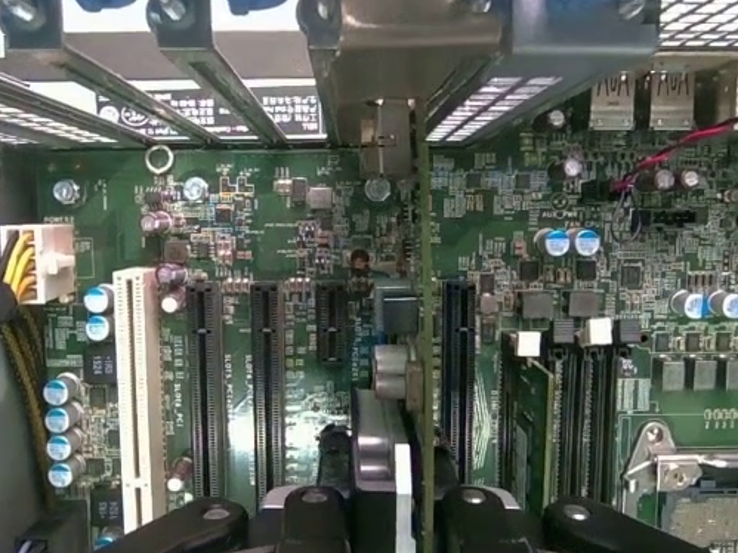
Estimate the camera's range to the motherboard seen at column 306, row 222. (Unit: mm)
roughly 187 mm

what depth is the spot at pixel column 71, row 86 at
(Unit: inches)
roughly 4.1 in

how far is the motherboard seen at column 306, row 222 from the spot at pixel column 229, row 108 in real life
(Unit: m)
roughly 0.063 m

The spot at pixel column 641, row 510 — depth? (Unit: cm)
roughly 20.0 cm

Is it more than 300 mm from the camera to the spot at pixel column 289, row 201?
no

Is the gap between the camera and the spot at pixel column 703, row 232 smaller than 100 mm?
no

